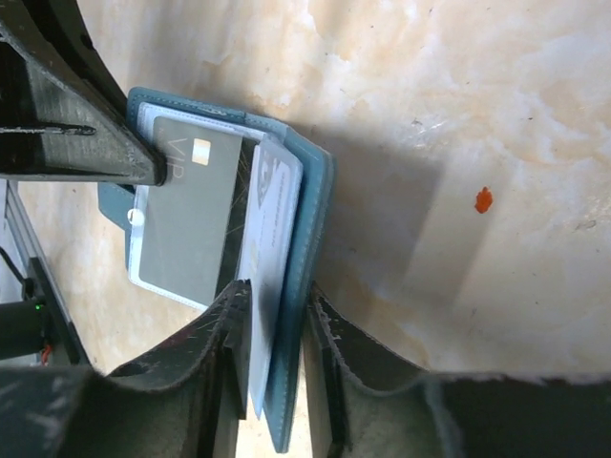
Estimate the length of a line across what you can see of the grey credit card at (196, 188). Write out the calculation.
Actual span ≈ 8.2 cm
Edges: (180, 296), (205, 128)
Span in the image = √((205 - 180)² + (296 - 128)²) = 170 px
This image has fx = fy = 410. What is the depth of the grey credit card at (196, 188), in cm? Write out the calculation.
Depth = focal length · actual span / span in the image = 410 · 8.2 / 170 = 19.8 cm
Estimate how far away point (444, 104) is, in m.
0.127
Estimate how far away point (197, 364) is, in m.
0.074
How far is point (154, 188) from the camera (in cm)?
20.1
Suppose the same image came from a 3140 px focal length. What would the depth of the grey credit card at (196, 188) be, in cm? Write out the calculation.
Depth = focal length · actual span / span in the image = 3140 · 8.2 / 170 = 151.5 cm
